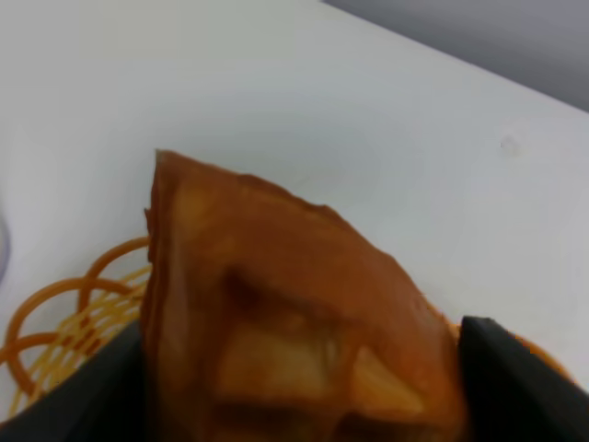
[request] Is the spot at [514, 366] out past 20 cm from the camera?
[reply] nope
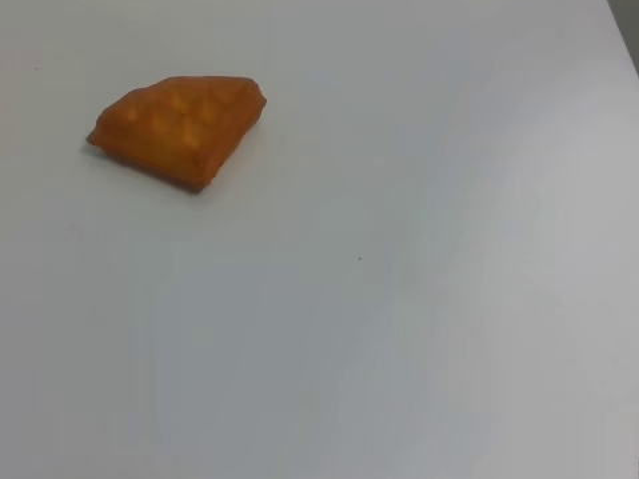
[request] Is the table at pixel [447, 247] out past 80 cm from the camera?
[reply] nope
